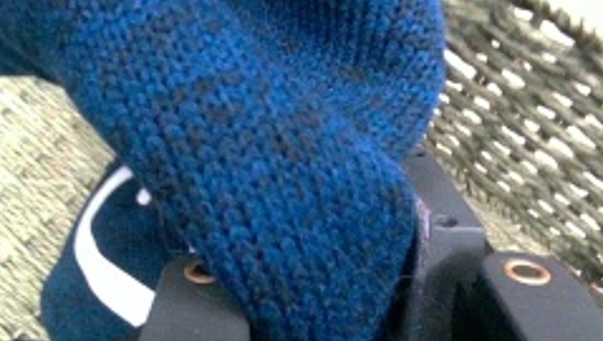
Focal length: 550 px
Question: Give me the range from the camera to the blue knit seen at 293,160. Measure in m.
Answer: Approx. 0.071 m.

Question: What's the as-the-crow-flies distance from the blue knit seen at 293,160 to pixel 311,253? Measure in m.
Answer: Approx. 0.012 m.

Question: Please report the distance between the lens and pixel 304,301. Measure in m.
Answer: Approx. 0.069 m.

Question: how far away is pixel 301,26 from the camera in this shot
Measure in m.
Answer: Approx. 0.089 m.

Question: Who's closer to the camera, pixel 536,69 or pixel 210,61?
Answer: Pixel 210,61.

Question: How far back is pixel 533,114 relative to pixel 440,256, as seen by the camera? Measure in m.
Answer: Approx. 0.097 m.

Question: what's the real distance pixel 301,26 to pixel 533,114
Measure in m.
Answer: Approx. 0.114 m.

